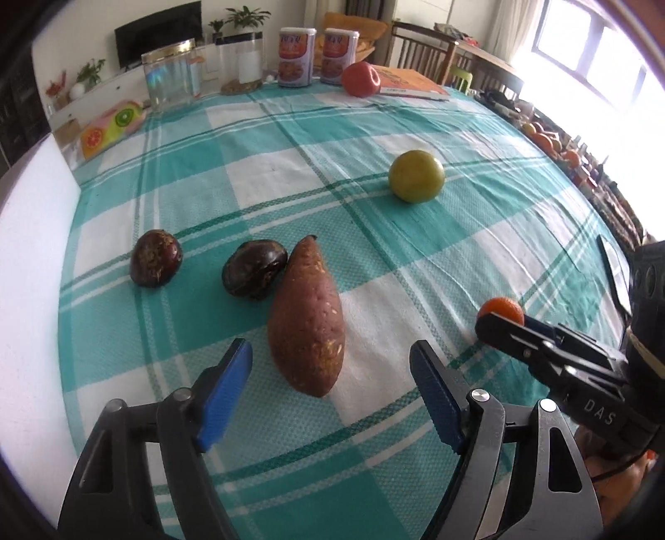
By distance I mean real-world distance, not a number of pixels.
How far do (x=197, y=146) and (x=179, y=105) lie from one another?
16.5 cm

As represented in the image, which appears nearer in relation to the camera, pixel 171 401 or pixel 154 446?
pixel 171 401

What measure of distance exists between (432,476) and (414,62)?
2.44 meters

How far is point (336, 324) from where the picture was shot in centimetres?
12.4

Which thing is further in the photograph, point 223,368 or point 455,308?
point 455,308

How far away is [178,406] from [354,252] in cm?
15.0

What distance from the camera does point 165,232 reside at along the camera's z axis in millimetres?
148

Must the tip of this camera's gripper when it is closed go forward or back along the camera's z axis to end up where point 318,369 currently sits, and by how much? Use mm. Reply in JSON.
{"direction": "back", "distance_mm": 18}

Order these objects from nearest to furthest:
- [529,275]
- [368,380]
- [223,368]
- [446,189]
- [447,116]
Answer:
[223,368] → [368,380] → [529,275] → [446,189] → [447,116]

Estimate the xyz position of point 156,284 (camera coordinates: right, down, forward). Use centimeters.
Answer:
(-11.5, 0.6, 14.3)

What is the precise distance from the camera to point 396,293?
17.0cm

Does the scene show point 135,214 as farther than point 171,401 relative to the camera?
Yes

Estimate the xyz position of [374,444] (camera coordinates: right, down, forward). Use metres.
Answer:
(0.025, 0.094, 0.119)

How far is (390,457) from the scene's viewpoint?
114mm

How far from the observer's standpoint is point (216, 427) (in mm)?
68

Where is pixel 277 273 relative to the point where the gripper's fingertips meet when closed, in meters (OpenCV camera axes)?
(-0.030, -0.036, 0.017)

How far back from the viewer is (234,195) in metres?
0.20

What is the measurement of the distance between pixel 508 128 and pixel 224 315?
0.70 metres

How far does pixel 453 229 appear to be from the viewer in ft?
0.70

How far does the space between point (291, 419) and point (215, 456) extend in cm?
5.1

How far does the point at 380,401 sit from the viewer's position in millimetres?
132

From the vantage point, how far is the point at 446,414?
0.236ft

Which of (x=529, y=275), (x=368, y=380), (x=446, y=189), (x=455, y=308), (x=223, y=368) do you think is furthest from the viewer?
(x=446, y=189)

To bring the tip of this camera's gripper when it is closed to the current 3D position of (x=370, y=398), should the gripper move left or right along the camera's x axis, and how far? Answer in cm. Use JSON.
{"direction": "right", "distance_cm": 2.3}

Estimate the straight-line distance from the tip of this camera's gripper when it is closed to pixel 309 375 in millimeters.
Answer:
24

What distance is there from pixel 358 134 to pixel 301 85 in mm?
203

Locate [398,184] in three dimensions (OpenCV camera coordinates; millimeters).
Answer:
(59, -78, 205)
